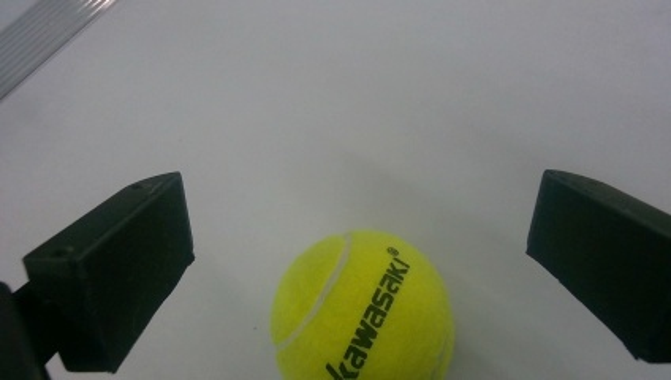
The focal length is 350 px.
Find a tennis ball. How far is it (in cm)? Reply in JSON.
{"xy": [361, 326], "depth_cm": 9.9}
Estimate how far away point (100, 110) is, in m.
0.27
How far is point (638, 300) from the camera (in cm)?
6.3
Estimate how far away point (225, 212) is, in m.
0.20
